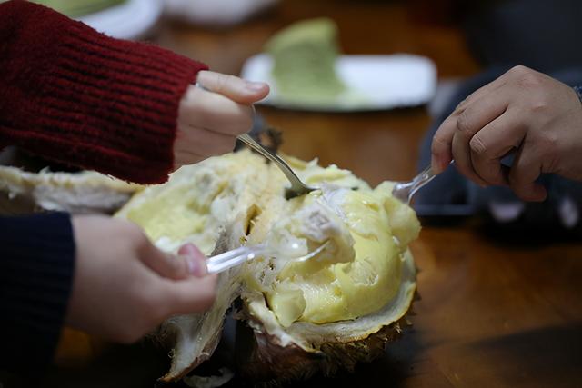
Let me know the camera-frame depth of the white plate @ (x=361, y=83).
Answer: ~39.8 inches
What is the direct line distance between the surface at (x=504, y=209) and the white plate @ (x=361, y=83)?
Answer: ~11.7 inches
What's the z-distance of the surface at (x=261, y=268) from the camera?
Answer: ~22.7 inches
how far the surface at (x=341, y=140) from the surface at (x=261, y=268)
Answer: ~13.1 inches
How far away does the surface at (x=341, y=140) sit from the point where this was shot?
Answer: ~35.1 inches
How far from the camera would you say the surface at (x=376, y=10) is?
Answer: ~49.6 inches
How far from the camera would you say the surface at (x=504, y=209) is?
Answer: ~29.8 inches
